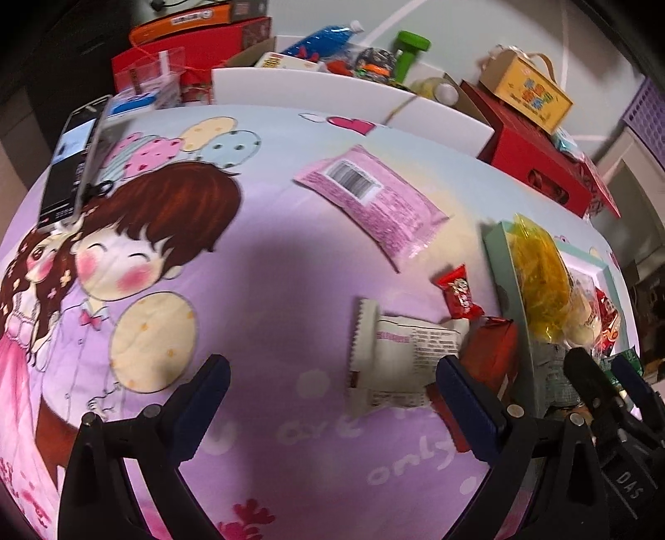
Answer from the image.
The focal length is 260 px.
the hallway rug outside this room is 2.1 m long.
1. Is the gap between the camera and the white packet at (395, 357) smaller than 6 centimetres? Return a boolean.
false
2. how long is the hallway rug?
the hallway rug is 2.1 m long.
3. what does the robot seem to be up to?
probably sorting or packing snacks
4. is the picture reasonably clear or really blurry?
reasonably clear
5. I'd like to know which is nearer the camera: the point at (277, 152) or the cartoon cloth at (258, 266).
the cartoon cloth at (258, 266)
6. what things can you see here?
there's a phone, some snack packets, a box of wrapped items, red boxes, a white box of bits and pieces, and a cartoon-printed cover.
